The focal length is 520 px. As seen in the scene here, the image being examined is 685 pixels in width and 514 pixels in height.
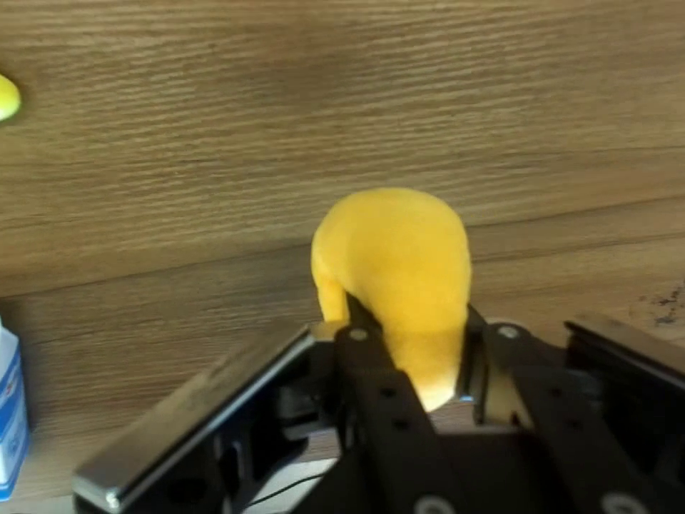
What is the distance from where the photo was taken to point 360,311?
0.146 m

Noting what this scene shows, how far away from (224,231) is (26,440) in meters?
0.162

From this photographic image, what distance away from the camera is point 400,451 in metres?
0.081

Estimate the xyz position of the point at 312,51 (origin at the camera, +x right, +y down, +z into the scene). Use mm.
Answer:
(-12, -84, 215)

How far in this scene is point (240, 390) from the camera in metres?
0.103

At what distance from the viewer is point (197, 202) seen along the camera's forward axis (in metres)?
0.241

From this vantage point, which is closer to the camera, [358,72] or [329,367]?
[329,367]

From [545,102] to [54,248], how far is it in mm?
237

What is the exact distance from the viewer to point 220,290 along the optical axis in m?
0.268

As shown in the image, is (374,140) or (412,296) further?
(374,140)

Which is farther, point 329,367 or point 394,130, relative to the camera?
point 394,130

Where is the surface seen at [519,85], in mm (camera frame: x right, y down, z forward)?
(78, -76, 237)

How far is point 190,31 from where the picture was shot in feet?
0.665

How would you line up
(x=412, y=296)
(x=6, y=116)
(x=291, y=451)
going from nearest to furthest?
(x=291, y=451) → (x=412, y=296) → (x=6, y=116)

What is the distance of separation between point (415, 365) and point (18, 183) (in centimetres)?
19.1

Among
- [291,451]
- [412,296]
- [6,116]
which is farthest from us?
[6,116]

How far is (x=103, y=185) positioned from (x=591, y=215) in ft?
0.793

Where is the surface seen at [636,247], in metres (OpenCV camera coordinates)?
(0.159, -0.005, 0.295)

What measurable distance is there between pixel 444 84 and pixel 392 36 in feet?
0.105

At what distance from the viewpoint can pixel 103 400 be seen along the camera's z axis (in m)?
0.292

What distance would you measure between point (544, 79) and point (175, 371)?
0.238m

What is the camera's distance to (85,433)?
0.302 m

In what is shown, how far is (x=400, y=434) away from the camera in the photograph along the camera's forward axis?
8.6 centimetres
